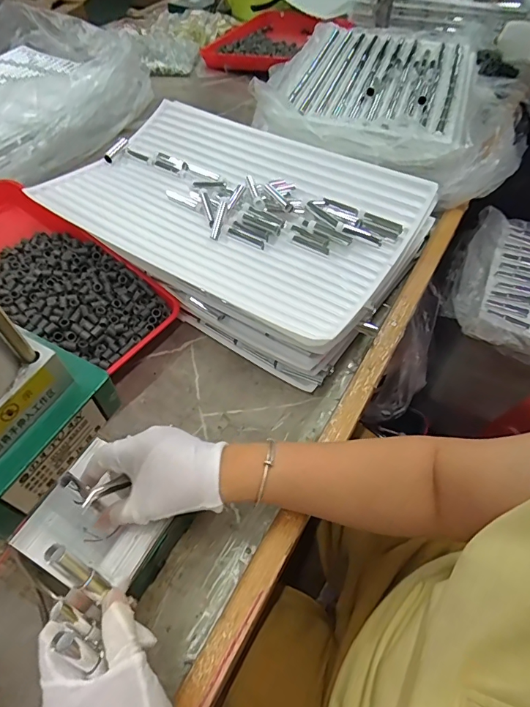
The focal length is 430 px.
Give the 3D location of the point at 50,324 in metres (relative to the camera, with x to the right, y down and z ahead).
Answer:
(-0.279, -0.037, 0.552)

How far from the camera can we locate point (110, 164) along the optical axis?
0.690 meters

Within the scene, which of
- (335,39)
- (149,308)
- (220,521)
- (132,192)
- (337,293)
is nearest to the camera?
(220,521)

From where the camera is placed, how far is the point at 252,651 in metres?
0.479

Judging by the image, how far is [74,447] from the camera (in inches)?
9.72

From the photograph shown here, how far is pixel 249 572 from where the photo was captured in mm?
403

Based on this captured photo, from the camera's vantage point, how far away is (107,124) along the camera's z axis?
2.939 ft

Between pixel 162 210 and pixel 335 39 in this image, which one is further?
pixel 335 39

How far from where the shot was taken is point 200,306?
58.1 cm

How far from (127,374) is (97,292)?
0.123 m

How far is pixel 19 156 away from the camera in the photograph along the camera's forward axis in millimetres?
772

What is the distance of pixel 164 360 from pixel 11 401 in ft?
1.184

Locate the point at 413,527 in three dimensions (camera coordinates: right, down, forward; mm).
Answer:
(128, 150, 369)

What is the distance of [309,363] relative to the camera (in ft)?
1.696

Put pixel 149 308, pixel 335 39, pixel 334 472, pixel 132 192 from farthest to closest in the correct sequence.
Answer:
pixel 335 39 > pixel 132 192 > pixel 149 308 > pixel 334 472

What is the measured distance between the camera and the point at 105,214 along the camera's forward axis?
0.595 meters

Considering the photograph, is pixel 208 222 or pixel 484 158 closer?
pixel 208 222

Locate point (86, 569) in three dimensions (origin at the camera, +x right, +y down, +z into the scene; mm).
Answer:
(-124, 150, 295)

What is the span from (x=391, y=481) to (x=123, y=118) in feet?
3.154

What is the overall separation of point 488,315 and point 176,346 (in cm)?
60.4

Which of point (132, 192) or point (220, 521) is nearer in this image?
point (220, 521)

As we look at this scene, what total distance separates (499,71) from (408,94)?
42.6 centimetres

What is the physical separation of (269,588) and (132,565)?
12.5 centimetres
